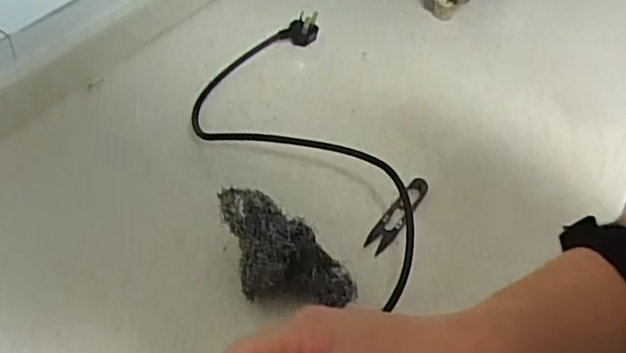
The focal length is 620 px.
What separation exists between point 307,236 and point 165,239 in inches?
5.15

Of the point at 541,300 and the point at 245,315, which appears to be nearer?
the point at 541,300

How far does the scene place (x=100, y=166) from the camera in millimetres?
598

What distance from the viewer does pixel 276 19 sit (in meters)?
0.74

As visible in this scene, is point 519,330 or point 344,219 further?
point 344,219

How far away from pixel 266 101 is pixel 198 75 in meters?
0.08

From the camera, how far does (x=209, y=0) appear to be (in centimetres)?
72.7

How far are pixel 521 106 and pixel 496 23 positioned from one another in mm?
190

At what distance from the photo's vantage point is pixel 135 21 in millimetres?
656

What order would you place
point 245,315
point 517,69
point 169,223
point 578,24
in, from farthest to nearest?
point 578,24
point 517,69
point 169,223
point 245,315

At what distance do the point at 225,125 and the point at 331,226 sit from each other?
0.508ft

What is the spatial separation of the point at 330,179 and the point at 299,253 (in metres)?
0.13

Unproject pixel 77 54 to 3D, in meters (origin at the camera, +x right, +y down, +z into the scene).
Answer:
(-0.235, -0.122, 0.620)

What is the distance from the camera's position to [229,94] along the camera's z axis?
64.3 cm

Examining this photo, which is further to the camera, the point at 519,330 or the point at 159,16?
the point at 159,16

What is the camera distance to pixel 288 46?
71.3cm

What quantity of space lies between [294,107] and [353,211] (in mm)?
136

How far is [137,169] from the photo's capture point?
0.59 m

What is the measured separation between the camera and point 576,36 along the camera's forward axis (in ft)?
3.08

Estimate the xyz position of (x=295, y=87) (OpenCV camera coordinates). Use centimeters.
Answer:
(-1.9, -9.6, 67.0)

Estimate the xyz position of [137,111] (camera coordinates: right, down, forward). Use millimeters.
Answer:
(-181, -67, 642)

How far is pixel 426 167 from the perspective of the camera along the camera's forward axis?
618 mm

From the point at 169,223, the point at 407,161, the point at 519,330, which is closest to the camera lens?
the point at 519,330
